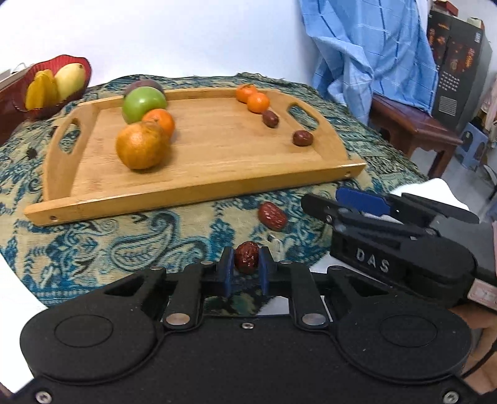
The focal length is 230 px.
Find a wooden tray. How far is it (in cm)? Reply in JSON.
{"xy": [199, 193], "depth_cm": 20.1}
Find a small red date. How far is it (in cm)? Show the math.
Position in the image: (247, 256)
Opposite edges: (245, 274), (247, 241)
Size in the image = √((247 − 245)² + (274 − 241)²) = 33 px
Actual size ≈ 2.1 cm
Distance = focal length × actual size / size in the image = 230 × 2.1 / 33 = 14.6 cm
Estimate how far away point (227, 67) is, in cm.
68.3
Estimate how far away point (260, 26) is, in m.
0.614
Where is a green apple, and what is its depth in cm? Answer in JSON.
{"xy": [143, 103], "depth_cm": 24.3}
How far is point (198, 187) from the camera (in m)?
0.196
